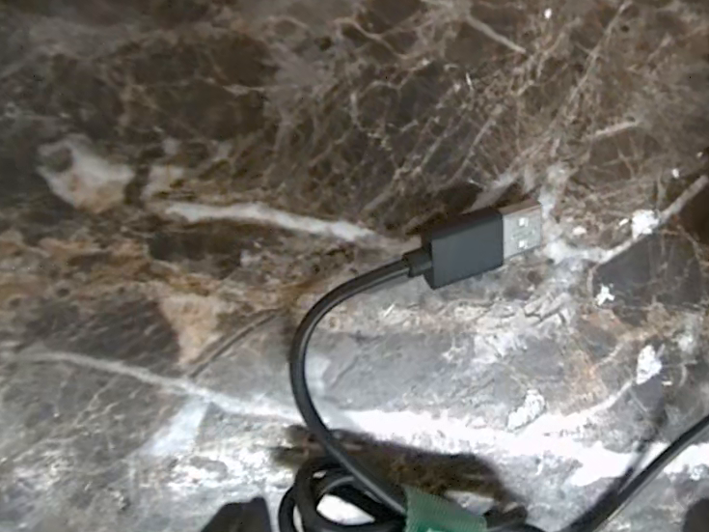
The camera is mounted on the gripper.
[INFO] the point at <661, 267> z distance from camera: 17.5 cm
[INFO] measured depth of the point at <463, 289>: 16.5 cm
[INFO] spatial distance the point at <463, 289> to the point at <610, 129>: 5.7 cm
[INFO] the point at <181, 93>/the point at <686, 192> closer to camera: The point at <181, 93>
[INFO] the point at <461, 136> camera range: 15.7 cm
